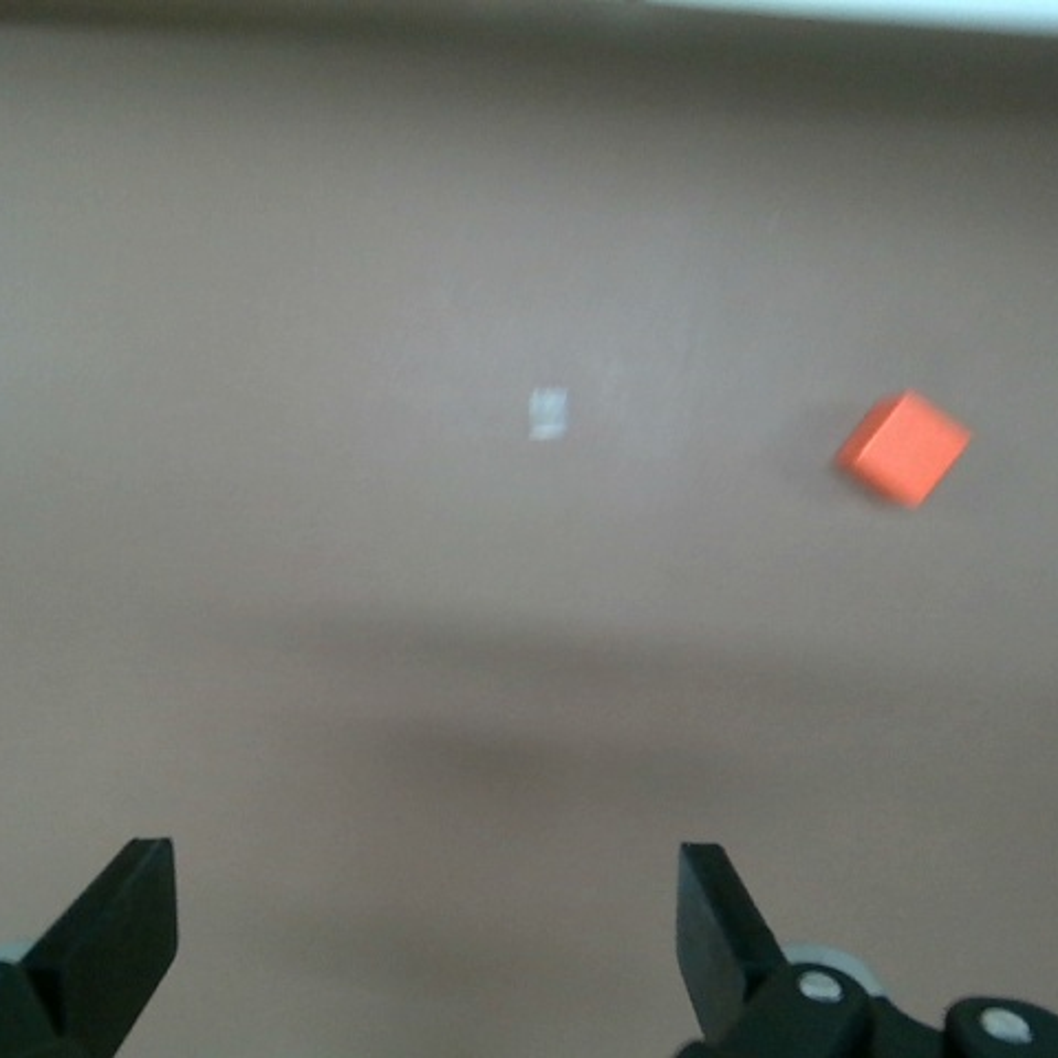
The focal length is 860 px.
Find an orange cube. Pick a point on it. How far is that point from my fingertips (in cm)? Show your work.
Where the fingertips would meet: pixel (429, 861), depth ≈ 16.4 cm
Orange cube: pixel (909, 441), depth ≈ 52.7 cm
Ahead = object depth − fingertip depth = 52.7 − 16.4 = 36.3 cm
Right of the fingertips ≈ 27.4 cm
Down from the fingertips ≈ -12.2 cm
Straight-line distance = √(ahead² + right² + down²) = √(36.3² + 27.4² + (-12.2)²) = 47.1 cm
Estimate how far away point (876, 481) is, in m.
0.544
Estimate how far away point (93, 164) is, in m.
0.614
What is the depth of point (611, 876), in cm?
61.7
